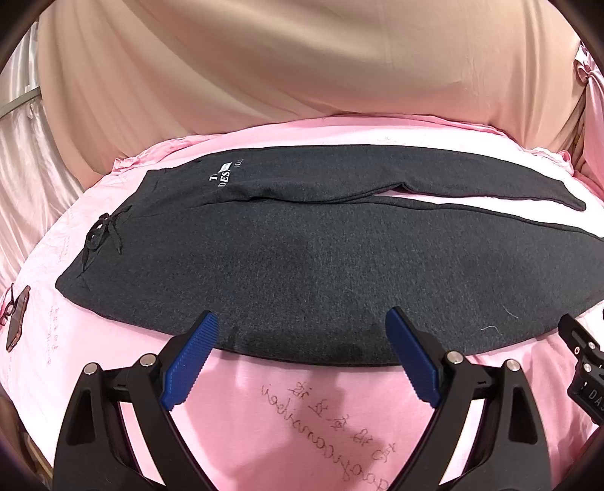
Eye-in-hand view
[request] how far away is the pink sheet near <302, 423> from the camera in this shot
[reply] Maybe 11 cm.
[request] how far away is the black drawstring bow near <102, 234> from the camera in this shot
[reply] Maybe 26 cm.
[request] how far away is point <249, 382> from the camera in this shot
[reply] Maybe 13 cm.
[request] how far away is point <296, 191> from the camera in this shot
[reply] Maybe 26 cm.
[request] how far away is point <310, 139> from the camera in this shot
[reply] Maybe 43 cm.
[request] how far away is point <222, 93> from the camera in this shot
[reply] Maybe 39 cm.
